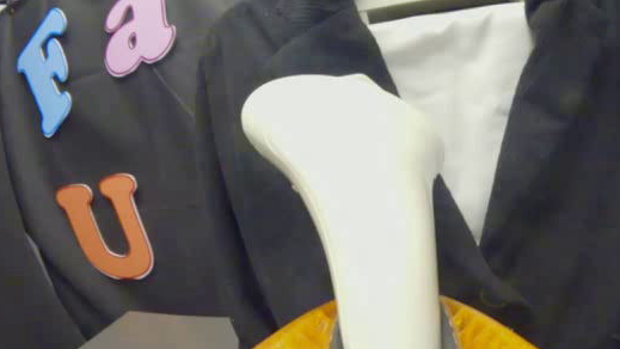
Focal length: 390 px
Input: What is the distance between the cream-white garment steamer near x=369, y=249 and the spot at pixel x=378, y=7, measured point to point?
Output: That's roughly 23.2 cm.
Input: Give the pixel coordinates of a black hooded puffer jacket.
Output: The camera can't see the black hooded puffer jacket from here.
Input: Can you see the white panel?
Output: yep
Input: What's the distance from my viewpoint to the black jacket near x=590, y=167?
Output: 21.9 cm.
